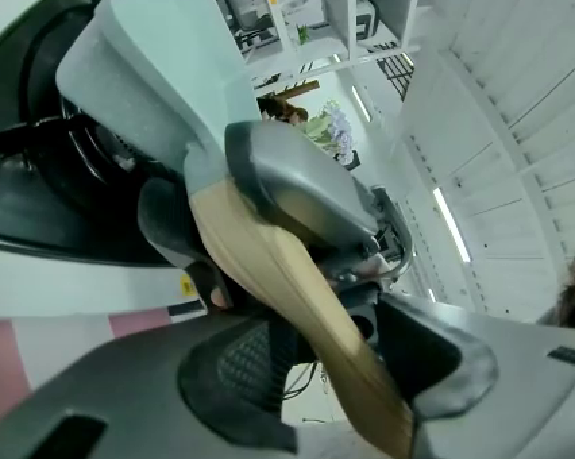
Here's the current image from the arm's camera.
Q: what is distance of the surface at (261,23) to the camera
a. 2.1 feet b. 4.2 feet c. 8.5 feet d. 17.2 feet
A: b
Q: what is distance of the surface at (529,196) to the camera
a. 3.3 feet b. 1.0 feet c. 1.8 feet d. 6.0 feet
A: a
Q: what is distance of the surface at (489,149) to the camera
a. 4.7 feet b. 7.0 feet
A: a
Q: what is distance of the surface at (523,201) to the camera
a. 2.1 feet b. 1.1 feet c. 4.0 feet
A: c
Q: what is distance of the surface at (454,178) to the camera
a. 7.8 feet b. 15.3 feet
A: a
